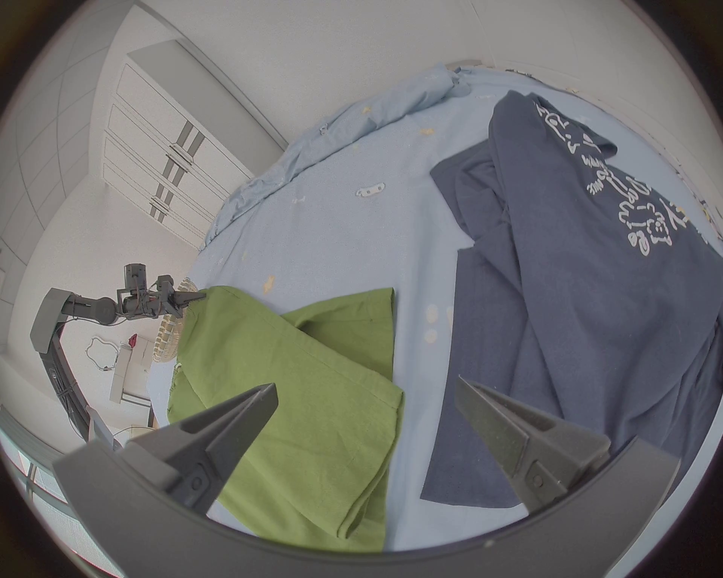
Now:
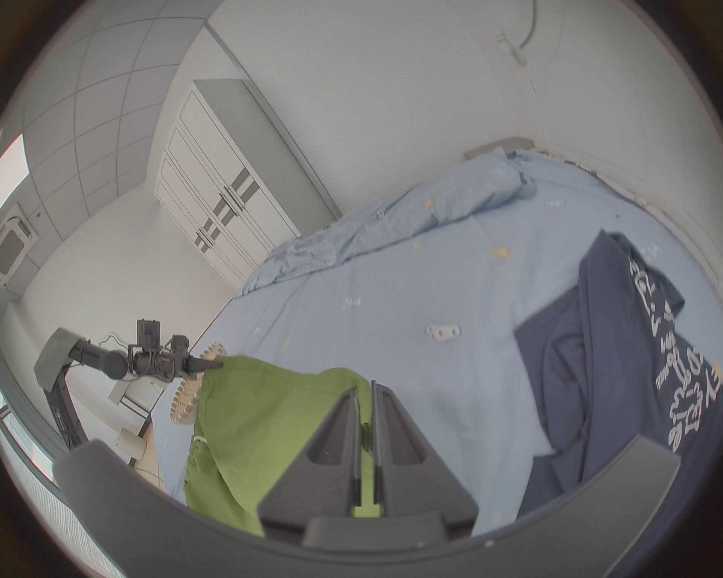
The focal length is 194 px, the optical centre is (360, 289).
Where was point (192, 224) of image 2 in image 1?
[144, 195]
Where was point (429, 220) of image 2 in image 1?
[367, 124]
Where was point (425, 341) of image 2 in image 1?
[355, 201]
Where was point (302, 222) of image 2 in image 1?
[254, 163]
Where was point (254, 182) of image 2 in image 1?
[199, 132]
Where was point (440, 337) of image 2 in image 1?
[368, 194]
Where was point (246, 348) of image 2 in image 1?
[212, 278]
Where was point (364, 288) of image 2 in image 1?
[308, 189]
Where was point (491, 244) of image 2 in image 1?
[419, 128]
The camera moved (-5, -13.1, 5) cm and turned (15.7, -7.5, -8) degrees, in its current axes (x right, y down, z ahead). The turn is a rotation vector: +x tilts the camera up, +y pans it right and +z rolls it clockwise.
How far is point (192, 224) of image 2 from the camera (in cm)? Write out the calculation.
Match in image 1: (144, 195)
Lens distortion: too large to triangulate
Depth ≈ 163.4 cm
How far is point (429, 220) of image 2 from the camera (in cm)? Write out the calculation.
Match in image 1: (367, 124)
Lens distortion: too large to triangulate
Depth ≈ 50.6 cm
